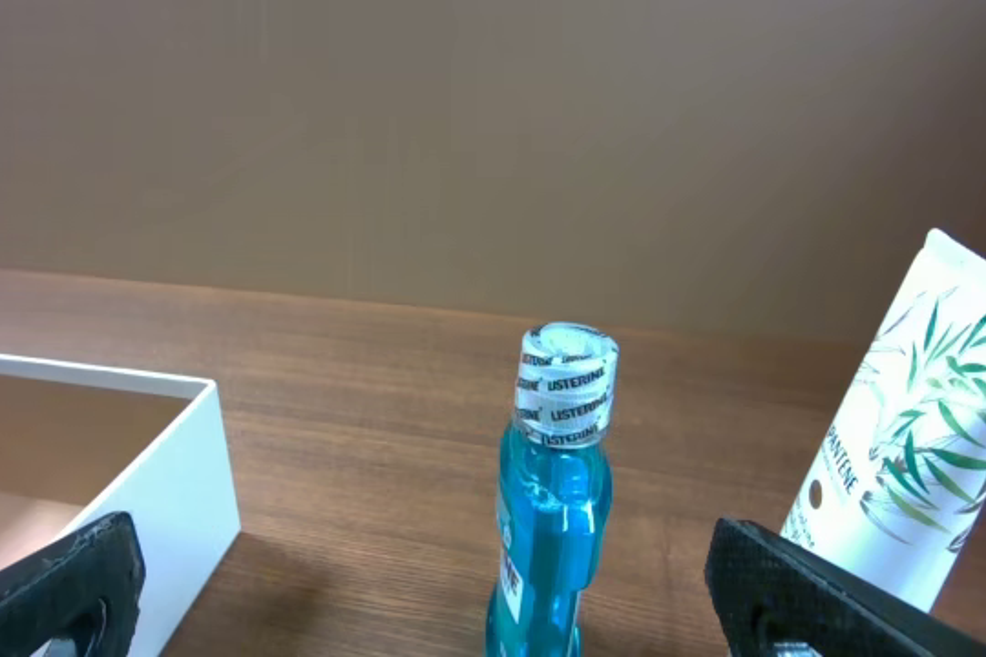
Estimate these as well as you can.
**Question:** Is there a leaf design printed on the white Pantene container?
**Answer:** Yes, the white Pantene container has a leaf design printed on it.

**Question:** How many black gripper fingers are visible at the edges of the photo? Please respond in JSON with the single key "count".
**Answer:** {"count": 2}

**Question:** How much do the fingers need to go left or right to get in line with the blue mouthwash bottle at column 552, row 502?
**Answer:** right 3.4 centimeters

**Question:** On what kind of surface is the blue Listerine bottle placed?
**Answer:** The blue Listerine bottle is on a brown wooden surface.

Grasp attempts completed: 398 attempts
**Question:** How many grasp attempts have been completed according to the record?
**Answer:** According to the record, 398 grasp attempts have been completed.

